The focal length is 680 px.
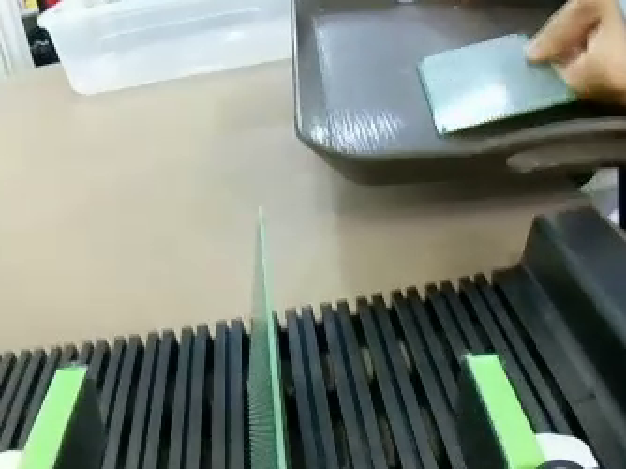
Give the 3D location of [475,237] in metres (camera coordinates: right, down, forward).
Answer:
(0.089, 0.002, 0.365)

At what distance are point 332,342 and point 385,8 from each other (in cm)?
43.6

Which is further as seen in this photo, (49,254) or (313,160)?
(313,160)

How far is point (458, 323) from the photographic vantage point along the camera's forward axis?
28.3 cm

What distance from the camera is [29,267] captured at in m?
0.41

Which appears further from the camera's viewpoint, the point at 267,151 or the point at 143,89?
the point at 143,89

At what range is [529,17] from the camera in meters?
0.58

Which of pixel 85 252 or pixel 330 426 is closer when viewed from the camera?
pixel 330 426

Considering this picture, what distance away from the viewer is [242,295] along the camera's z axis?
0.35 meters

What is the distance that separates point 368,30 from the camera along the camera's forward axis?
0.58 metres

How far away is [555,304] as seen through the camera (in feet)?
0.88

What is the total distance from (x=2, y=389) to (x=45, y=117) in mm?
494

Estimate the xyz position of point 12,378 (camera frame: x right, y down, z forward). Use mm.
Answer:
(-134, 67, 279)

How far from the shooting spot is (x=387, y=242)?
377 mm

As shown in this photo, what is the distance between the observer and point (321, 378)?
0.870ft

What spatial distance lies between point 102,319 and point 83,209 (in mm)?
155

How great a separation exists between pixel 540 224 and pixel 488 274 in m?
0.05

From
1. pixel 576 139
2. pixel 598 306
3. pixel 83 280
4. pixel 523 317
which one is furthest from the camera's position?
pixel 83 280

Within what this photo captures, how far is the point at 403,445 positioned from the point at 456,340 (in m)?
0.06

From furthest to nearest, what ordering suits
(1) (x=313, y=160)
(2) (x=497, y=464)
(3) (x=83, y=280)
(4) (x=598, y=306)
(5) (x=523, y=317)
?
(1) (x=313, y=160) → (3) (x=83, y=280) → (5) (x=523, y=317) → (4) (x=598, y=306) → (2) (x=497, y=464)

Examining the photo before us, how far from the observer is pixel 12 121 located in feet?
2.33

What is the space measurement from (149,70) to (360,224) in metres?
0.44

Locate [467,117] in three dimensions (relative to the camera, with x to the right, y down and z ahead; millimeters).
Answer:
(92, -68, 390)
